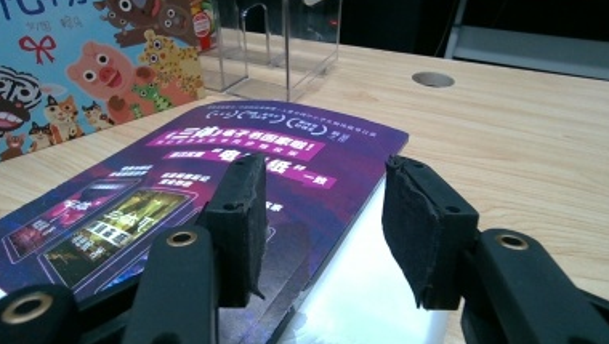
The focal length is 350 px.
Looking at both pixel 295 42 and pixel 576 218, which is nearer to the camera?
pixel 576 218

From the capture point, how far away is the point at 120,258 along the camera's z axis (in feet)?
0.48

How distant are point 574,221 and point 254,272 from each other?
0.24 meters

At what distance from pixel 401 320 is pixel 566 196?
19.6 cm

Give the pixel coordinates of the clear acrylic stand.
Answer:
(279,36)

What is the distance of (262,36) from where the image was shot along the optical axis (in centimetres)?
57.5

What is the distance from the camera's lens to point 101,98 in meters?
0.31

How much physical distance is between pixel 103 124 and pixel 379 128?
25.4cm

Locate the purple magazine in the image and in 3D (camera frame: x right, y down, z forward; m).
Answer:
[183,188], at (-0.064, 0.008, 0.183)

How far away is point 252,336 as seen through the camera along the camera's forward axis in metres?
0.12

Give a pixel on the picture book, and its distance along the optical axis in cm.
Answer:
[63,68], 27.6 cm

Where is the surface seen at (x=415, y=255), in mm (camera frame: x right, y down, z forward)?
(27, 20, 85)

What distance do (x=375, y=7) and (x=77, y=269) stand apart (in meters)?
1.84

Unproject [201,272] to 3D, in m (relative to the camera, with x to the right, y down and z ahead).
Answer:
(-0.018, 0.018, 0.060)

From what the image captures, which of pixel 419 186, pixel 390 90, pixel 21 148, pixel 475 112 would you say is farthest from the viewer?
pixel 390 90

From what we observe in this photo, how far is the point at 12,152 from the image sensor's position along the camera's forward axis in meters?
0.28

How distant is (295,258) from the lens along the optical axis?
0.479 ft

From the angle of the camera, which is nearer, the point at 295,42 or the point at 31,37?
the point at 31,37

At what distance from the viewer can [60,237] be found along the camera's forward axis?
165 mm

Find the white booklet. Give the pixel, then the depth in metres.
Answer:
(367,300), 0.139 metres

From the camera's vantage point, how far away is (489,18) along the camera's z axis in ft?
5.32
